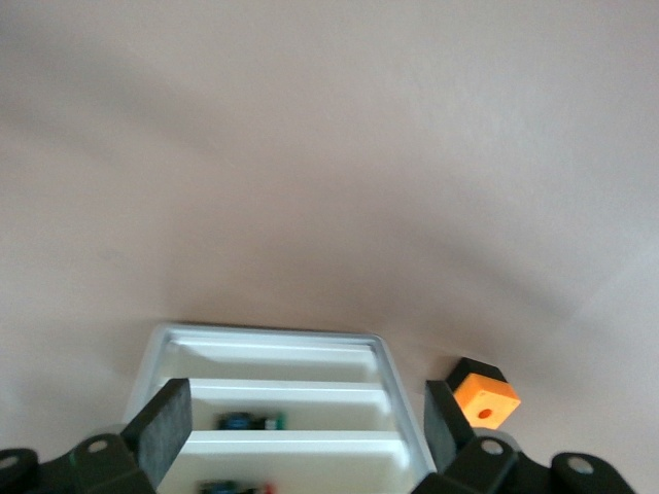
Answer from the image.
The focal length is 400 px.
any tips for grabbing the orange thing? Open the jaws wide, line up with its flat sides and close gently, keeping clear of the tray.
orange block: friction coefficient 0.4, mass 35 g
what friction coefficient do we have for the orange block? The orange block's friction coefficient is given as 0.4.
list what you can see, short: white divided tray, small dark parts in it, orange and black block, black gripper fingers
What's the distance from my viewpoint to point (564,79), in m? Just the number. 0.408
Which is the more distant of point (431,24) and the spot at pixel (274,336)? spot at pixel (274,336)
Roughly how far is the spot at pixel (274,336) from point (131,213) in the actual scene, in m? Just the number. 0.222
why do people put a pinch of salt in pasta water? It seasons the pasta as it cooks, so it tastes less bland.
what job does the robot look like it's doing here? Probably sorting or picking small parts
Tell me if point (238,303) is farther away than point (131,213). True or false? True.
